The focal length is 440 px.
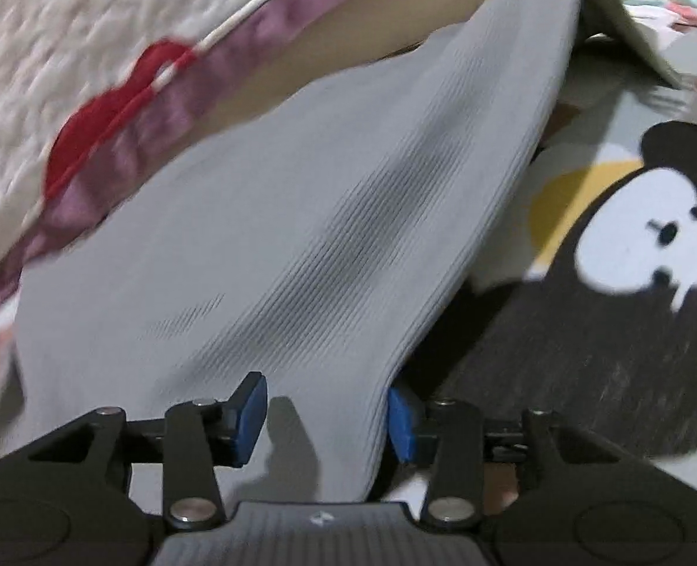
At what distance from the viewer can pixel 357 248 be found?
0.174 metres

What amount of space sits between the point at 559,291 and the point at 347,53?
1.170 ft

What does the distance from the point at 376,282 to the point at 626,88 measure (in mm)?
319

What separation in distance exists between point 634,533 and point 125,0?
1.377 feet

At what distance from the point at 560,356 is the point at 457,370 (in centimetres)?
4.4

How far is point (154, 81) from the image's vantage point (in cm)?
32.4

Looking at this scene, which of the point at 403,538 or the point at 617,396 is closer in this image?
the point at 403,538

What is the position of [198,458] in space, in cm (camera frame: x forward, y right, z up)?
(7.6, -2.9, -3.4)

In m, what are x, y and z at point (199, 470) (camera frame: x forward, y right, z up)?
(0.072, -0.027, -0.035)

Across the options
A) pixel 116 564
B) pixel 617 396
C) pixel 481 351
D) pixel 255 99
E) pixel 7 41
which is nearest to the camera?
pixel 116 564

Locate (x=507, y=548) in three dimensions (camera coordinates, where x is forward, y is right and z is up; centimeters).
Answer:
(5.1, 2.3, -3.7)

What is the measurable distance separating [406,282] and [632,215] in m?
0.149

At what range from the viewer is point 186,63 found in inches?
13.09

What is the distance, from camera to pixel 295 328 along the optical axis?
170 millimetres

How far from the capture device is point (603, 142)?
257 millimetres

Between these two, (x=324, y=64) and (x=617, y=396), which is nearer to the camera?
(x=617, y=396)

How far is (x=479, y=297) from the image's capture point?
194mm

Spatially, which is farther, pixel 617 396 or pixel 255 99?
pixel 255 99

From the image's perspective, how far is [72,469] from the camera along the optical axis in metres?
0.061

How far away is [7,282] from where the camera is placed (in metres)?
0.314

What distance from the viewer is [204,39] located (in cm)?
33.1

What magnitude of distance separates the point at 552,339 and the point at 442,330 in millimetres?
48

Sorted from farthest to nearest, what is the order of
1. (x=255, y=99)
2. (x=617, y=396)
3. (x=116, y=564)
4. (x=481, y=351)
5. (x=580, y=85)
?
(x=255, y=99) → (x=580, y=85) → (x=481, y=351) → (x=617, y=396) → (x=116, y=564)
